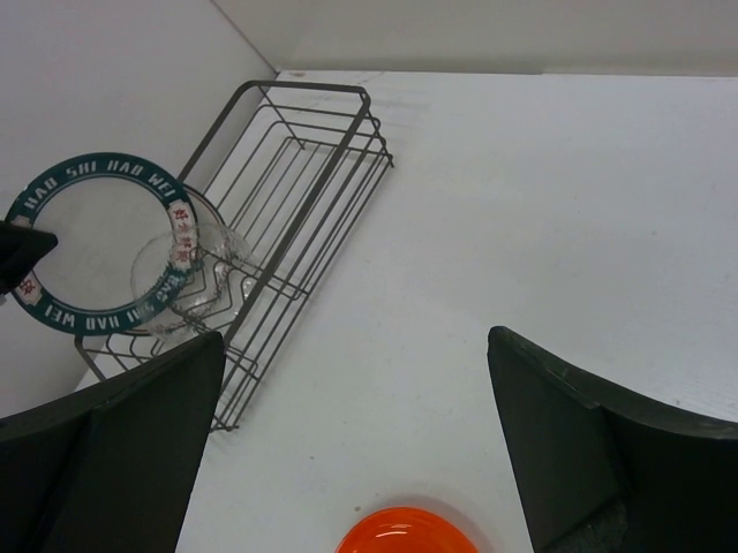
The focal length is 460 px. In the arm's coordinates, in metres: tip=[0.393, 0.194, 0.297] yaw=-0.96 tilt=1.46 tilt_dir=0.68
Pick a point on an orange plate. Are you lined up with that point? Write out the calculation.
Orange plate: at (398, 529)
Spot straight below the gripper: (530, 467)
Gap right in the image ≈ -0.111 m
Gap up in the image ≈ -0.038 m
Image right, in the arm's axes = (cos(yaw), sin(yaw)) = (cos(-0.96), sin(-0.96)) = (0.574, -0.819)
Image up, in the arm's axes = (-sin(yaw), cos(yaw)) = (0.819, 0.574)
Move = gap right × image right + gap up × image up = -0.111 × (0.574, -0.819) + (-0.038) × (0.819, 0.574) = (-0.095, 0.069) m
Target = tip + move = (0.393, 0.194) + (-0.095, 0.069) = (0.298, 0.263) m
Length of the move = √((-0.095)² + 0.069²) = 0.117 m
Lined up (within 0.02 m)? 0.117 ≥ 0.02, so no
